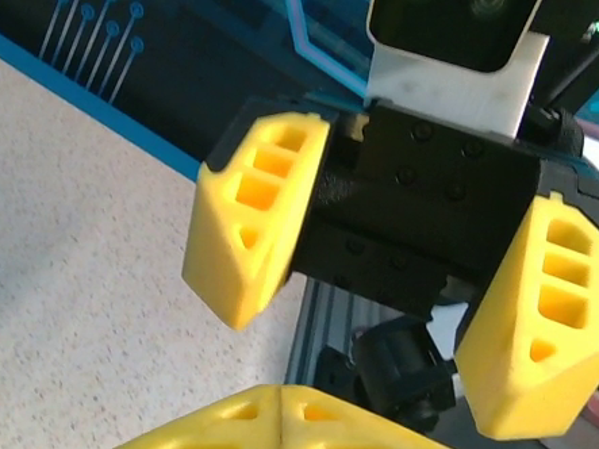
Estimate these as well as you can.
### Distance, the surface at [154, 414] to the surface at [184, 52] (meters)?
About 0.452 m.

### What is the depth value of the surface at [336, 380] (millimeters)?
About 557 mm.

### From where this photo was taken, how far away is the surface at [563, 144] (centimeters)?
About 24.3 cm.

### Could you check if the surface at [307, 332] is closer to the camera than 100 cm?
Yes.

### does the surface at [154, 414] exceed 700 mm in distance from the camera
No.

